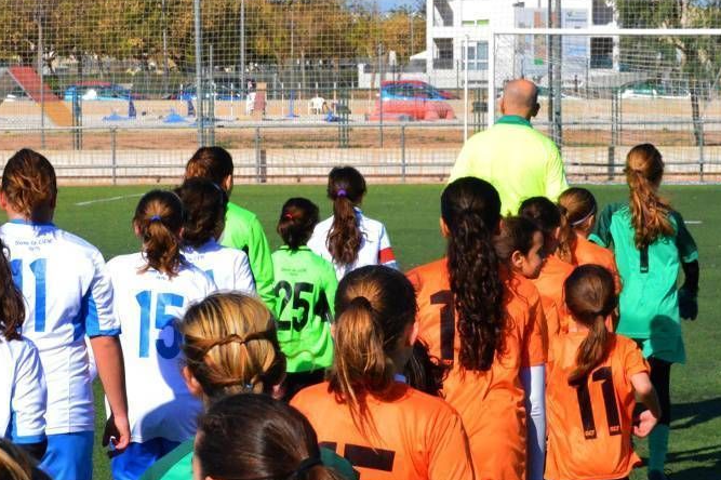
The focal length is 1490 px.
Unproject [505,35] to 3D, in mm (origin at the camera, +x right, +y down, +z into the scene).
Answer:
(2682, -3794, 27833)

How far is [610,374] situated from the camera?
595cm

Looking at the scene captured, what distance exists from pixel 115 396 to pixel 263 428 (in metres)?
3.28

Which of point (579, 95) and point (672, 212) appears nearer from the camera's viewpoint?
point (672, 212)

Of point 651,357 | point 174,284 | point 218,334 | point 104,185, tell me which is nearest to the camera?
point 218,334

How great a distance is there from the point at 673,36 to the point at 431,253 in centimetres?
1450

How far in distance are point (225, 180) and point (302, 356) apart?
0.95m

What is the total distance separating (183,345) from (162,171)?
29.0m

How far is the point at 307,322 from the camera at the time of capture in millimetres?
7094

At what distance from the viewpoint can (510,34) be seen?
26625mm

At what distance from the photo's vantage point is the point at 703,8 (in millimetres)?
33611

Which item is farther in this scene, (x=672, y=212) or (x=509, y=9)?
(x=509, y=9)

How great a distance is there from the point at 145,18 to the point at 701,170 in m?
12.6

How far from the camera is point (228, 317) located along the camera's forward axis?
344cm

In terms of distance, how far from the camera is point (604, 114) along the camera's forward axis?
104 feet

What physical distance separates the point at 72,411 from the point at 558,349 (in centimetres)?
194

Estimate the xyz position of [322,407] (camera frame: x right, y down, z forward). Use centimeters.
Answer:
(-9, 41, 366)

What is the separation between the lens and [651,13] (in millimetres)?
33707

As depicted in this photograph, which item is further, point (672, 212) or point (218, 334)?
point (672, 212)

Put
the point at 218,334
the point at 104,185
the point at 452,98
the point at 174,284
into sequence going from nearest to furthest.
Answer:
1. the point at 218,334
2. the point at 174,284
3. the point at 104,185
4. the point at 452,98

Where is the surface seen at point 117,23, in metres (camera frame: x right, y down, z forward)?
(-5.32, -4.74, 32.68)

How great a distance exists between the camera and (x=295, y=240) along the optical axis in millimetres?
7243

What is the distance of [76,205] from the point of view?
25.7 meters
